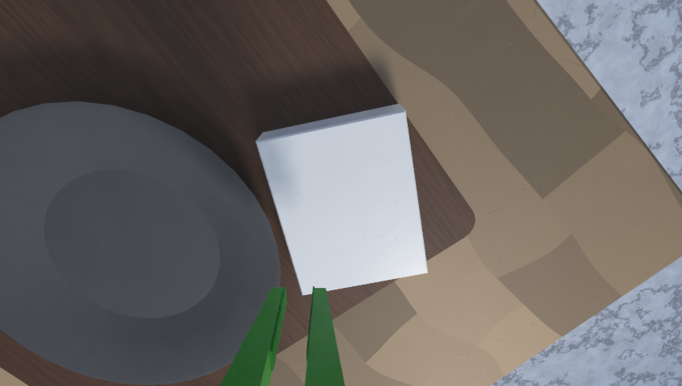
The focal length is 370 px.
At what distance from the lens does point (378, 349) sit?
0.252m

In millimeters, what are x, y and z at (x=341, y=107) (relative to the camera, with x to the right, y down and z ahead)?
(0, -44, 189)

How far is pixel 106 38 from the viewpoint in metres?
0.175

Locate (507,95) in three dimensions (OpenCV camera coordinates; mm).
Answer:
(85, -50, 188)

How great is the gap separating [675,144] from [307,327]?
4.757 ft

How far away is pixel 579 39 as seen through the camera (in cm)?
104.7

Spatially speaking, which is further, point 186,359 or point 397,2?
point 186,359

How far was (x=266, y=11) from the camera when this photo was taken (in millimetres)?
172

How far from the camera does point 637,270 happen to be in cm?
23.0

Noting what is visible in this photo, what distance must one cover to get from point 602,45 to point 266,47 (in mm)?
1231

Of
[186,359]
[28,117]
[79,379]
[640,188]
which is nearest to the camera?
[28,117]

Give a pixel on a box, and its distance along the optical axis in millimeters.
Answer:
[347,198], 186 millimeters

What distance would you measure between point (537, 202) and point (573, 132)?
0.139ft

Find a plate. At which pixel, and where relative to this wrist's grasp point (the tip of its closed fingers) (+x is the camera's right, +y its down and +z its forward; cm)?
[126,245], offset (-10.6, -1.6, 4.6)

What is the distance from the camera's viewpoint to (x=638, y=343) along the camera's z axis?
4.880ft

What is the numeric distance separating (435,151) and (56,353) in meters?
0.257

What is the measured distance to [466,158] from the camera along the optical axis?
7.90 inches

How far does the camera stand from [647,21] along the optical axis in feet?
3.383

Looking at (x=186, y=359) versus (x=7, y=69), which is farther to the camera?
(x=186, y=359)
